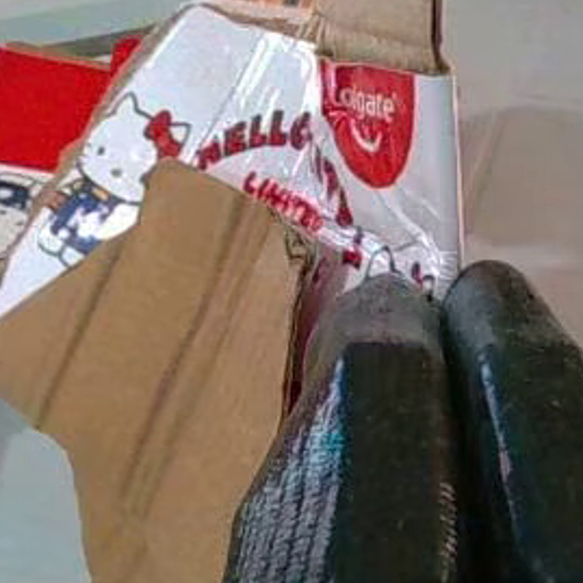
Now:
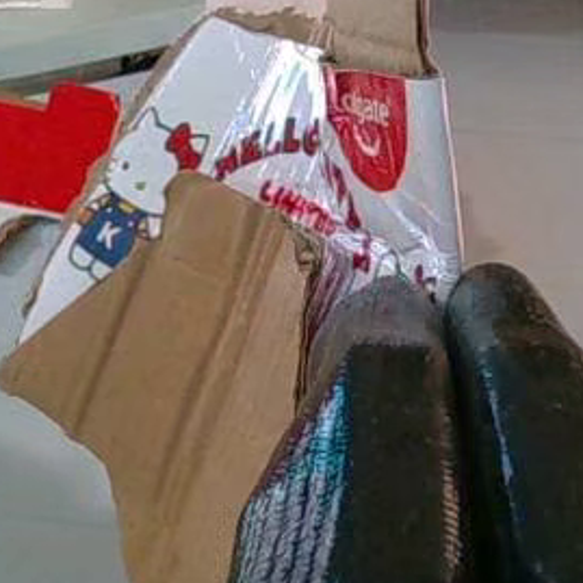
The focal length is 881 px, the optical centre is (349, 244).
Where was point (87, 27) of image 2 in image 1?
out of view
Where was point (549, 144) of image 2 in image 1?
out of view
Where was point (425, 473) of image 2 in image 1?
on the gripper
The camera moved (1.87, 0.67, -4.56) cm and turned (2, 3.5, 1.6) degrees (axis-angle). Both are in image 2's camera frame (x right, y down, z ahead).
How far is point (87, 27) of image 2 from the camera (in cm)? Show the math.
Match in image 1: out of view, so can't triangulate
Estimated depth ≈ 104.4 cm
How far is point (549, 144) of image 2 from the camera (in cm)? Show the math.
Match in image 1: out of view, so can't triangulate
Estimated depth ≈ 38.8 cm
